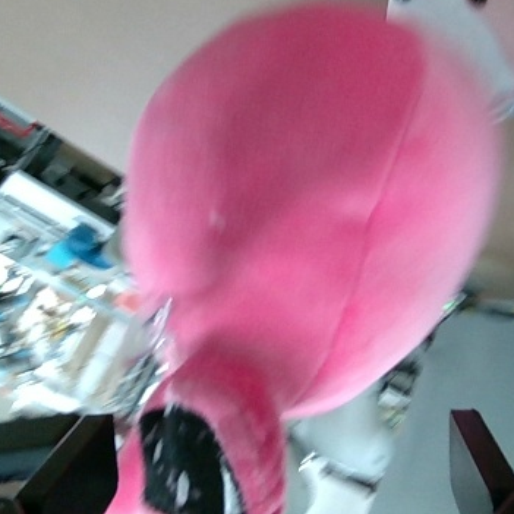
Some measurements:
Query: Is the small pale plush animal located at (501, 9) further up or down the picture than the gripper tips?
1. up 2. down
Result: 1
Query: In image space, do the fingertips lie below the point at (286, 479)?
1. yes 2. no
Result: 2
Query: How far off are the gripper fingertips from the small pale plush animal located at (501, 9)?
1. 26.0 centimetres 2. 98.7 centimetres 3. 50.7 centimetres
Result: 1
